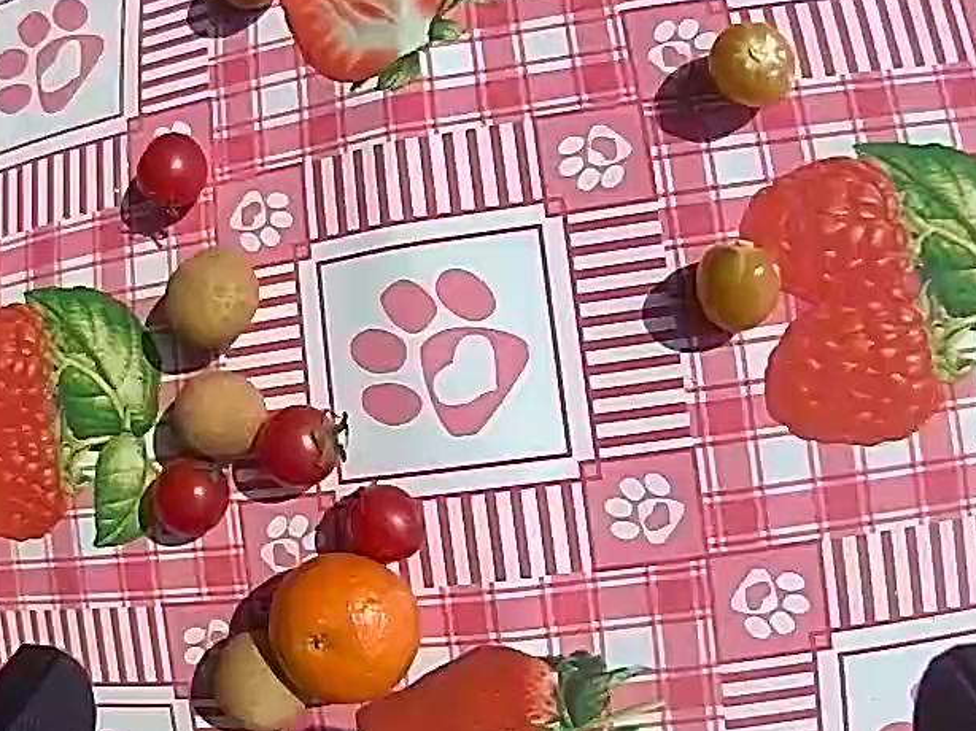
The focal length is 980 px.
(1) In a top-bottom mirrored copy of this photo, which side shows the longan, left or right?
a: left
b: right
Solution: a
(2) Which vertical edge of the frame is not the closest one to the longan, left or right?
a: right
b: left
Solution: a
